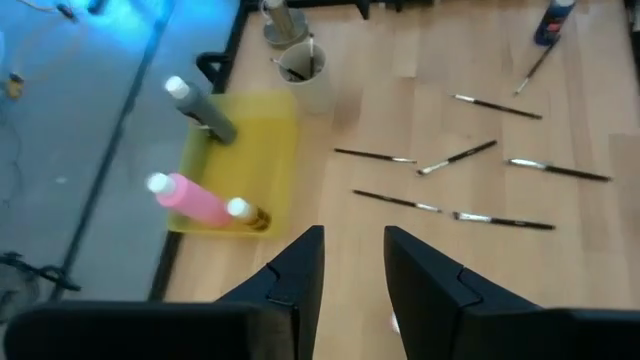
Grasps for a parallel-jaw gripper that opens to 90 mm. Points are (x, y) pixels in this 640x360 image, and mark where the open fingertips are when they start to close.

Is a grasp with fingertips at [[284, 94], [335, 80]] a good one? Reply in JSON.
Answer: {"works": true}

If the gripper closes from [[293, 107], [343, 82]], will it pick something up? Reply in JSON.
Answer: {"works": false, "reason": "slips"}

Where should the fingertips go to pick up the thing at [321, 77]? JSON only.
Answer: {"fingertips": [[282, 85], [331, 63]]}

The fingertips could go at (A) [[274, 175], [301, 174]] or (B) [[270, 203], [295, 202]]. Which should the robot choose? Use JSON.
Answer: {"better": "A", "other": "blocked"}

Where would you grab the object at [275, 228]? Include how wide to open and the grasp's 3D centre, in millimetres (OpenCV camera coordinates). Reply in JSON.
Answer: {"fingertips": [[272, 193], [296, 191]], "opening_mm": 42, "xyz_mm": [-64, 16, 539]}

